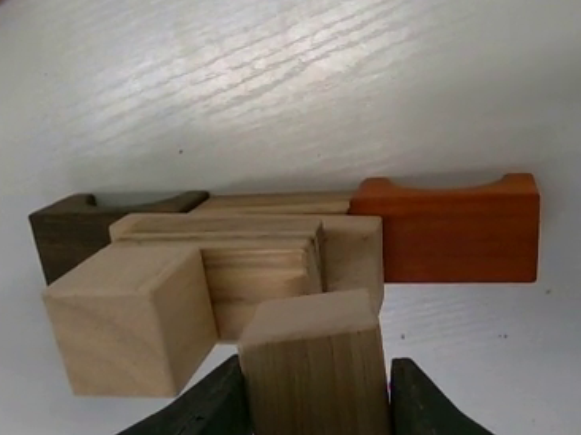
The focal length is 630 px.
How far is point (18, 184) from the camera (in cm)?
25.4
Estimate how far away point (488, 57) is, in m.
0.20
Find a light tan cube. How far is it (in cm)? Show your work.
Position in the image: (132, 321)
Opposite edges: (56, 338), (210, 306)
Apparent size = √((210 − 56)² + (338 − 306)²) = 157 px
Physical size ≈ 3.8 cm
Depth = focal length × physical size ÷ apparent size = 630 × 3.8 ÷ 157 = 15.2 cm
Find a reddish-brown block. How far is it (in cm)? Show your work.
Position in the image: (446, 234)
Opposite edges: (383, 227), (538, 227)
Apparent size = 538 − 383 = 155 px
Physical size ≈ 4.9 cm
Depth = focal length × physical size ÷ apparent size = 630 × 4.9 ÷ 155 = 19.9 cm
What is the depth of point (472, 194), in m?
0.19
